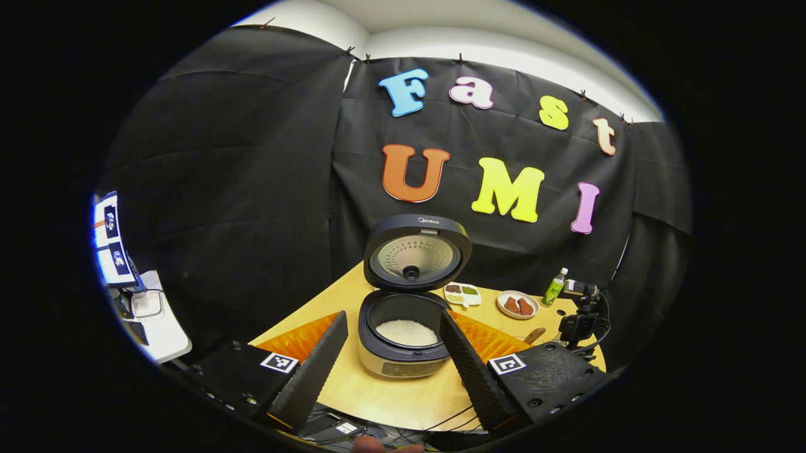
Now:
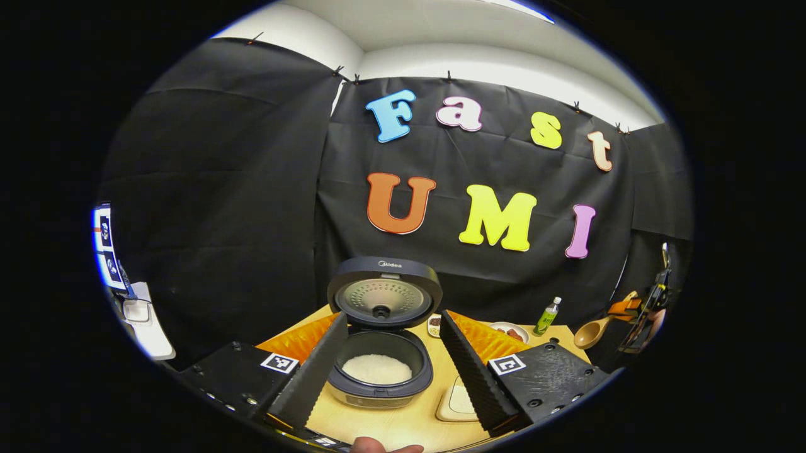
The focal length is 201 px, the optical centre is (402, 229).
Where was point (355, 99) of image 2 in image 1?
[367, 76]
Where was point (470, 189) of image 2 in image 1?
[482, 161]
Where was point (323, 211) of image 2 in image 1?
[338, 182]
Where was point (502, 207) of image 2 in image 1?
[512, 180]
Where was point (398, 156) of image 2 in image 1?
[412, 130]
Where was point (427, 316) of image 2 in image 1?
[453, 276]
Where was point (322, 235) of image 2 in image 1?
[337, 207]
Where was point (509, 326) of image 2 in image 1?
[519, 295]
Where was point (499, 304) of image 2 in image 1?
[509, 273]
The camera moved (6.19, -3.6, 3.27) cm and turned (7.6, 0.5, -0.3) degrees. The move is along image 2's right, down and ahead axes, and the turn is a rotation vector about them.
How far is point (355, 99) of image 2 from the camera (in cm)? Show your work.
In image 1: (367, 76)
Lens distortion: too large to triangulate
Depth by eye ~ 84.9 cm
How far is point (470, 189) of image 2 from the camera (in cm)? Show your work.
In image 1: (482, 161)
Lens distortion: too large to triangulate
Depth by eye ~ 81.2 cm
